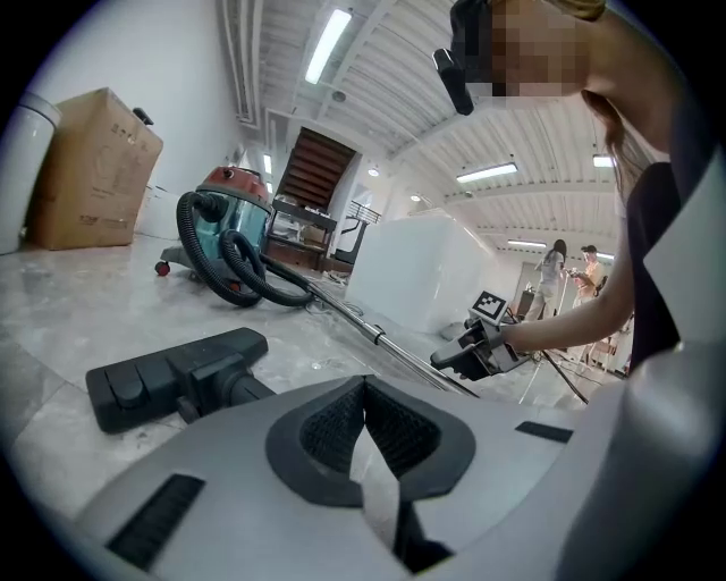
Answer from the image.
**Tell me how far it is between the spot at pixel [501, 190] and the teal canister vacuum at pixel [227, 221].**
175.9 inches.

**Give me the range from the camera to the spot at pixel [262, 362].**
9.6 inches.

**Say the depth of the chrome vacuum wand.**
18.4 inches.

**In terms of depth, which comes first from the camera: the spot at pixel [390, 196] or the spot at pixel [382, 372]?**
The spot at pixel [382, 372].

